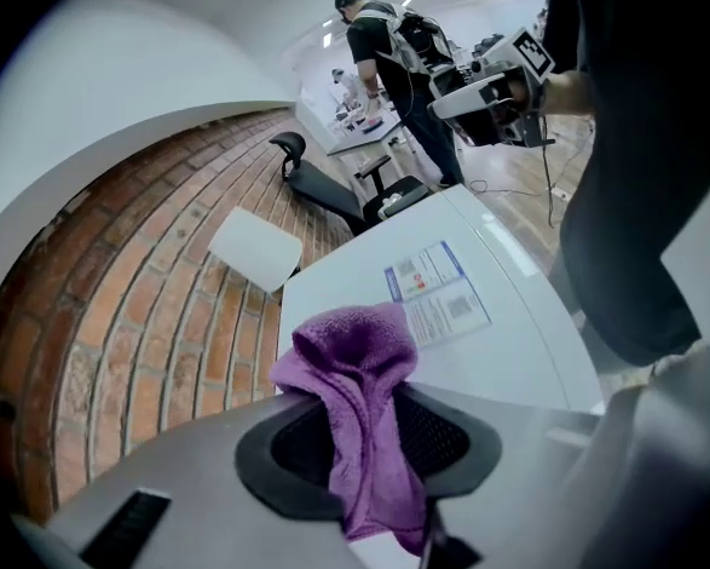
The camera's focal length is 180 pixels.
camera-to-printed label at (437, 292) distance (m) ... 0.14
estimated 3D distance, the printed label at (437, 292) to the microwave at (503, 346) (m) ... 0.07
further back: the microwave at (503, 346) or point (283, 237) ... point (283, 237)
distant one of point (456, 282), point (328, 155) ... point (328, 155)
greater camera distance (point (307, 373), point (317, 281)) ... point (317, 281)
